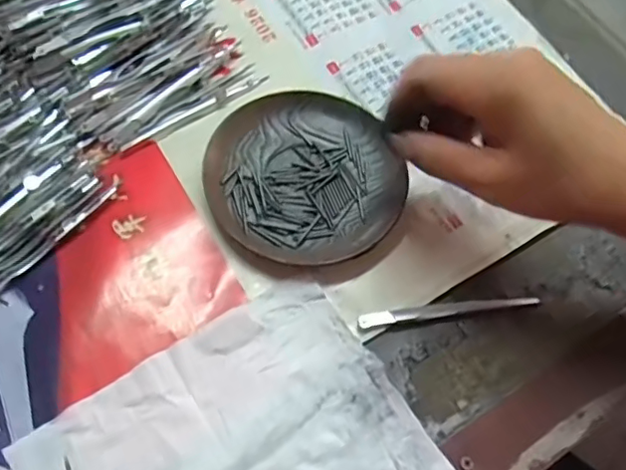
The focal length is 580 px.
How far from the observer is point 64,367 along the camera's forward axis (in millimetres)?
300

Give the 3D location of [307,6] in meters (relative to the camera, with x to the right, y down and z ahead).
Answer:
(-0.004, -0.165, 0.424)

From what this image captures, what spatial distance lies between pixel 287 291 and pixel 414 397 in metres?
0.088

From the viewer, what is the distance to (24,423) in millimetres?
287

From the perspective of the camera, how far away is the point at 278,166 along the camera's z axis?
35.8 cm

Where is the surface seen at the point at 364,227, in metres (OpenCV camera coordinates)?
(0.030, -0.004, 0.337)

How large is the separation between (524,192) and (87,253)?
234mm

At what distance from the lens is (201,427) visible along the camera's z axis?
0.940ft

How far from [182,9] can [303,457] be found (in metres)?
0.285

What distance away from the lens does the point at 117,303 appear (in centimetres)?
31.6

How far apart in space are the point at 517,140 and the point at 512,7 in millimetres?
228

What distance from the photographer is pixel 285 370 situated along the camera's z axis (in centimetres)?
30.1

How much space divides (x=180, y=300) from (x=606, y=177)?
0.217 meters

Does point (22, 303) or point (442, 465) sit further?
point (22, 303)

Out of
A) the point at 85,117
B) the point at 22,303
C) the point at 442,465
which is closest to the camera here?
the point at 442,465

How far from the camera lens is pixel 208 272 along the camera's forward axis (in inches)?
12.95

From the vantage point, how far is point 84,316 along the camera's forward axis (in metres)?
0.313

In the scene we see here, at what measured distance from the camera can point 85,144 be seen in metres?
0.356

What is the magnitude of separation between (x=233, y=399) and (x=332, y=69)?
0.230 meters

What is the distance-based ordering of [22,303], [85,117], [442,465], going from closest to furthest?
[442,465] → [22,303] → [85,117]

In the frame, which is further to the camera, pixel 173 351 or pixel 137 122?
pixel 137 122

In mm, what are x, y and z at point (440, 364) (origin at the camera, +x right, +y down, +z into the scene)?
(69, 70, 318)

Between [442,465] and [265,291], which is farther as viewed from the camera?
[265,291]
